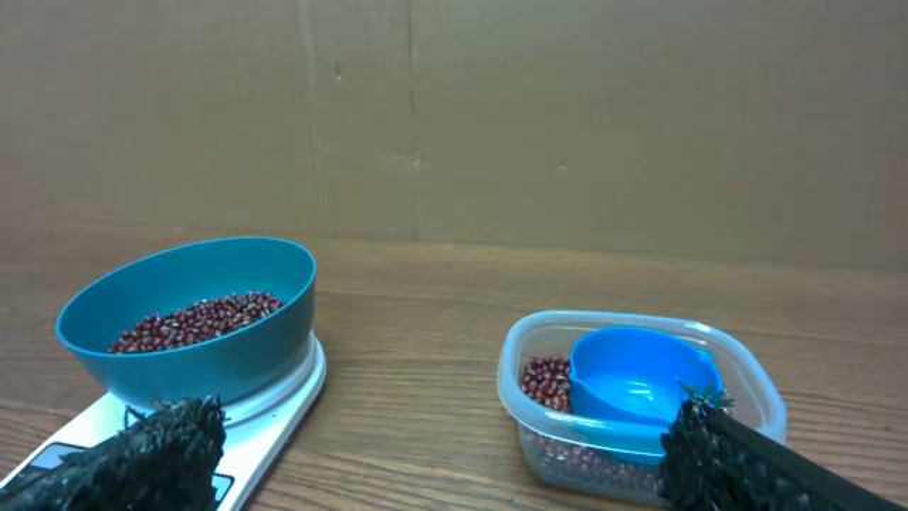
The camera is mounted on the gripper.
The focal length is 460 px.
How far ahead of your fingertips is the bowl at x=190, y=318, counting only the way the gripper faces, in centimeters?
Along the gripper's pointing direction, the bowl at x=190, y=318 lies ahead of the fingertips by 24 cm.
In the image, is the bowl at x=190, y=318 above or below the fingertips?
The bowl at x=190, y=318 appears above the fingertips in the image.
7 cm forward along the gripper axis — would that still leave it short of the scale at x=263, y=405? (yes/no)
yes
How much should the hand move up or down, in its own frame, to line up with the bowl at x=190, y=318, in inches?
The up/down offset of the bowl at x=190, y=318 from the tool axis, in the gripper frame, is 5 in down.
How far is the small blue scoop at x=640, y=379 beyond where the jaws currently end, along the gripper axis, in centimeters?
Along the gripper's pointing direction, the small blue scoop at x=640, y=379 lies ahead of the fingertips by 18 cm.
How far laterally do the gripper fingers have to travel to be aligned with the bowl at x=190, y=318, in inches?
Seen from the wrist camera, the bowl at x=190, y=318 is offset from the fingertips by 8 in left.
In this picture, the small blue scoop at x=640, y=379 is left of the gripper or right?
To reach the small blue scoop at x=640, y=379, the hand has to go right.
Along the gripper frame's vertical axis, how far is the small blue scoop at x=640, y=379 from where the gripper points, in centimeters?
For the arm to point straight at the small blue scoop at x=640, y=379, its up/down shift in the gripper's frame is 13 cm down.
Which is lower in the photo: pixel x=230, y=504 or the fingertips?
In the photo, pixel x=230, y=504 appears lower than the fingertips.
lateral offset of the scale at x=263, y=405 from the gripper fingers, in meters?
The lateral move that lines the hand up with the scale at x=263, y=405 is 0.13 m left.
